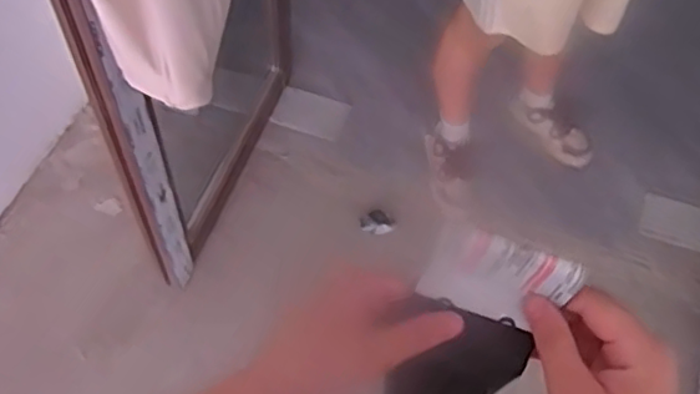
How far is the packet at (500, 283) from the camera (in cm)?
36.5
